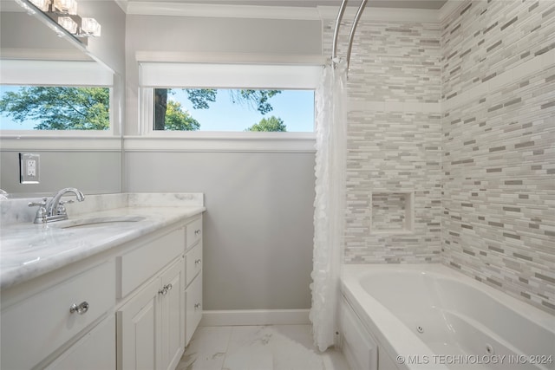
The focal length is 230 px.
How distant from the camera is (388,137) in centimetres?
171

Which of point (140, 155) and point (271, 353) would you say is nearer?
point (271, 353)

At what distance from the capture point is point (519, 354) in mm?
1020

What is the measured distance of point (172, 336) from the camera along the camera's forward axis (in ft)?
3.70

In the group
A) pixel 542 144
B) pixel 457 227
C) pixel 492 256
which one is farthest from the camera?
pixel 457 227

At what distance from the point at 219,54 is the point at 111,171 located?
3.66 feet

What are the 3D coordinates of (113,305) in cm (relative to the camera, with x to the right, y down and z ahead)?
(-50, 37, 72)

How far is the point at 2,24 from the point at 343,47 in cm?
180

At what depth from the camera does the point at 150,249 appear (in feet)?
3.07

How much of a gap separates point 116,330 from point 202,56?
5.53 feet

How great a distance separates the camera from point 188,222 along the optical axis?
1387 millimetres

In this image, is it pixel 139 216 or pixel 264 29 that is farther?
pixel 264 29

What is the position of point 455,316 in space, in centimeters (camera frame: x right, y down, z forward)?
(105, 78, 138)

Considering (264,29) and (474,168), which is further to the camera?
(264,29)

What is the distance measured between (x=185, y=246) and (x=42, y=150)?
32.3 inches

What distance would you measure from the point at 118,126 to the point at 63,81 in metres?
0.43

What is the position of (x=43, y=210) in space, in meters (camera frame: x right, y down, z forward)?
(-1.00, 0.11, 1.00)

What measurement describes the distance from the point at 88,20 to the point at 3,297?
1.60 meters

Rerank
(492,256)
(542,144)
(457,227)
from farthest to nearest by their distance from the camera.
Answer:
(457,227) → (492,256) → (542,144)

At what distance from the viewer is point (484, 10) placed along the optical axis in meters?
1.37

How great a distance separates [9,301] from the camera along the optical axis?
1.39 feet

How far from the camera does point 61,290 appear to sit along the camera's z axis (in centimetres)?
53

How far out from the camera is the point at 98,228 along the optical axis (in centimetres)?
86
